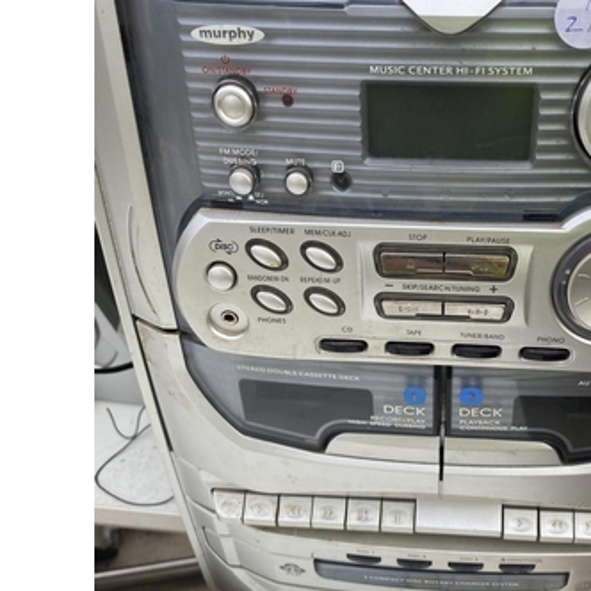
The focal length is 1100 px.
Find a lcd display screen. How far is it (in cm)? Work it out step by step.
Location: (449, 121)
Edges: (367, 118), (534, 123)
Size in the image = √((534 - 367)² + (123 - 118)²) = 167 px
Actual size ≈ 8.2 cm
Depth = focal length × actual size / size in the image = 1100 × 8.2 / 167 = 54.0 cm
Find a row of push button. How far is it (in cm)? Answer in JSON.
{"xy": [442, 518], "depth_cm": 68.6}
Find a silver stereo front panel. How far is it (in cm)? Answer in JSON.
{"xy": [438, 273], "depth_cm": 57.2}
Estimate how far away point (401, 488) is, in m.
0.68
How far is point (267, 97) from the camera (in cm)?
53.5
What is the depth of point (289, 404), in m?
0.66
